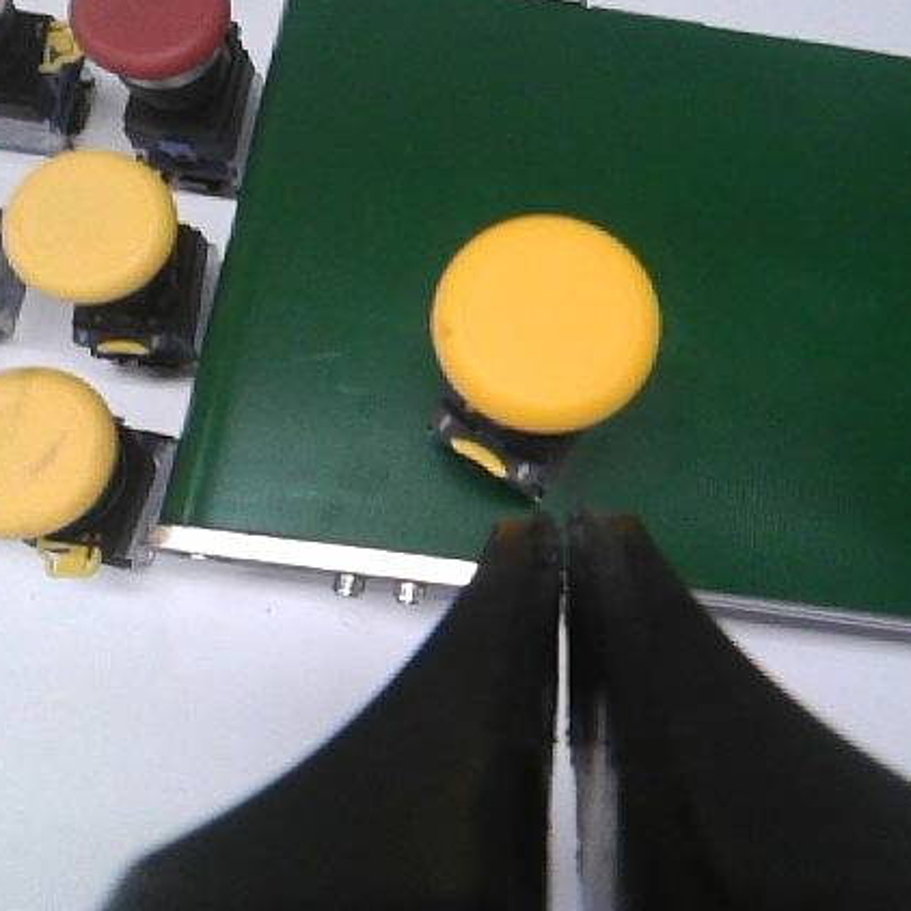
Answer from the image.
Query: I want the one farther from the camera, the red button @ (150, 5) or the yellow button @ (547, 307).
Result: The red button, by depth.
